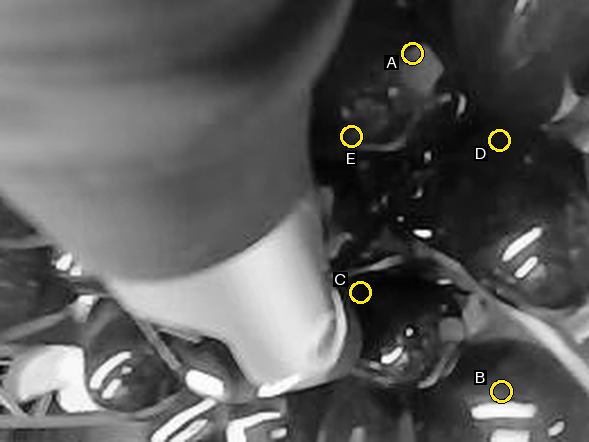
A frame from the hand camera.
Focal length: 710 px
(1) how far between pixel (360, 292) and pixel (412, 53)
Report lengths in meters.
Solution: 0.036
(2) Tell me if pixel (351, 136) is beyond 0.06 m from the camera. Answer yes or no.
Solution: Yes.
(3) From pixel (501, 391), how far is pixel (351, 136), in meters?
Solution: 0.044
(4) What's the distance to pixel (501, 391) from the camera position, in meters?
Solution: 0.101
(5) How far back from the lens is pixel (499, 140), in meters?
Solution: 0.096
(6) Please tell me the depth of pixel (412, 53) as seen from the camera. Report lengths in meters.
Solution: 0.092
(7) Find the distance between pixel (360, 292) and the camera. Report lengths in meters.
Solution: 0.106
